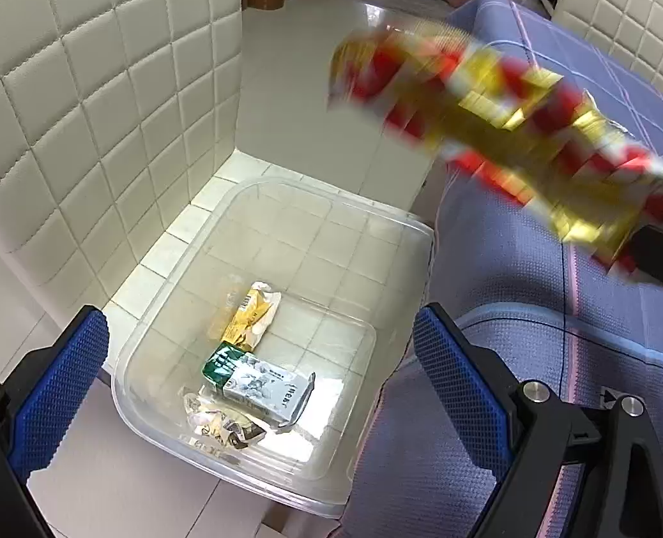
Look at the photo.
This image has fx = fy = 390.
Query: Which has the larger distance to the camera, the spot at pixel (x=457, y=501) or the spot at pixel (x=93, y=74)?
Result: the spot at pixel (x=93, y=74)
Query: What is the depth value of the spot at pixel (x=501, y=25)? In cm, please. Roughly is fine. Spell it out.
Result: thirty-nine centimetres
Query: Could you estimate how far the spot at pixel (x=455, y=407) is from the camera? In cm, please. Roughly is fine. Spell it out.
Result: nine centimetres
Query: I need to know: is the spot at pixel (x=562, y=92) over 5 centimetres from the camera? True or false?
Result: true
